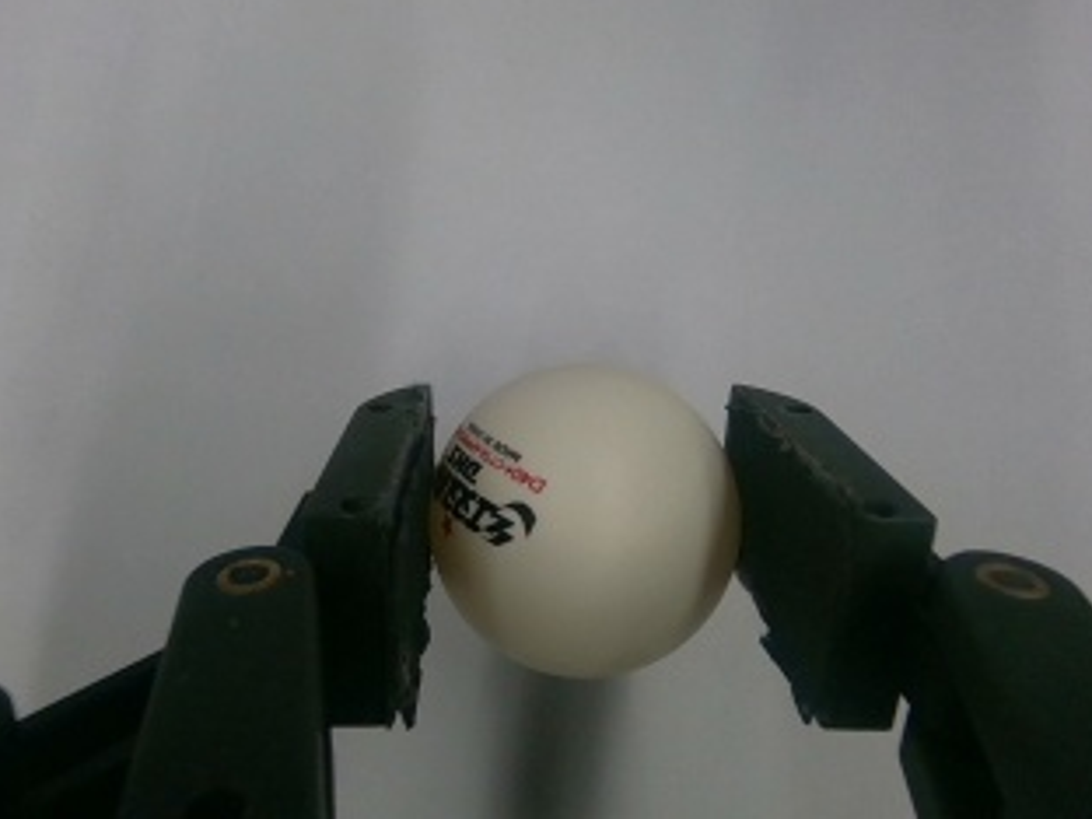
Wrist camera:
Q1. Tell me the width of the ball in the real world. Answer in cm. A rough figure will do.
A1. 3 centimetres.

